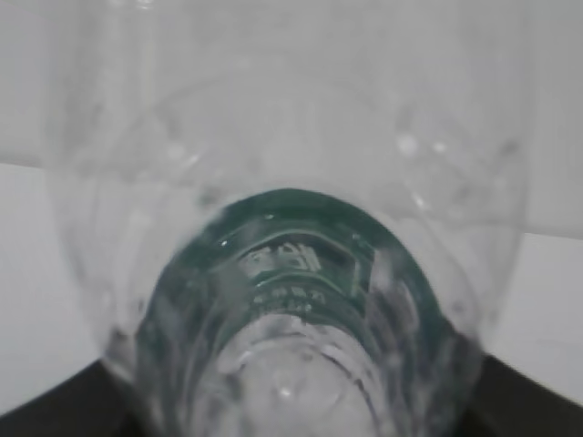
The spot at pixel 540,237: more than 1100 mm from the lens or not? Answer yes or no. Answer: No.
How far do you reckon the spot at pixel 540,237 is from the spot at pixel 510,38? No need to be exact. Tell me briefly. Answer: Roughly 218 mm in a straight line.
how far behind the spot at pixel 475,340, depth-wise, is the spot at pixel 525,20? No need to be exact. Tell me briefly. Answer: That's about 67 mm.
Estimate the distance from the camera to the spot at pixel 526,338. No need to be exact. Tell me briefly. Answer: Approximately 350 mm.
what is distance of the spot at pixel 510,38 to the camera
No need to be exact. Tell me briefly. Answer: Somewhere near 401 mm.
Give me the range from the camera to the spot at pixel 22,66. No need to be exact. Tell me briefly. Answer: The spot at pixel 22,66 sits about 455 mm away.
I want to know how far the spot at pixel 516,37 is from the camera. No need to be exact. Tell me briefly. Answer: Around 407 mm.
